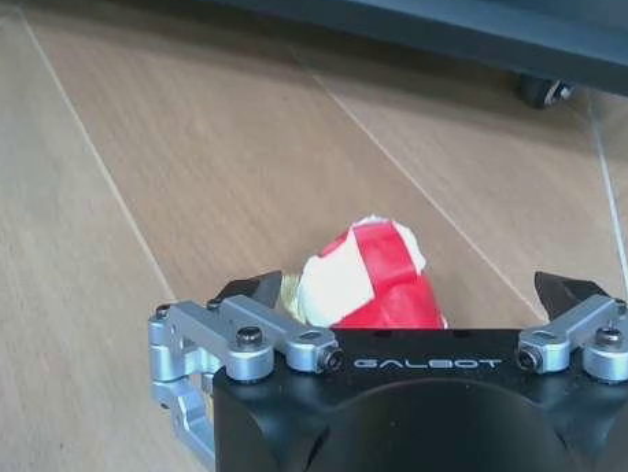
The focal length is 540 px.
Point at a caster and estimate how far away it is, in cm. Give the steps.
Position in the image: (540, 93)
Edges: (518, 89), (567, 98)
Span in pixels = sqrt((567 - 518)**2 + (98 - 89)**2) = 50 px
Real span ~ 3.3 cm
Depth = focal length * real span / span in pixels = 540 * 3.3 / 50 = 35.6 cm
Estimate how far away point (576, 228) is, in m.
0.307
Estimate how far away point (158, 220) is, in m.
0.270
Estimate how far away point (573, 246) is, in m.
0.298
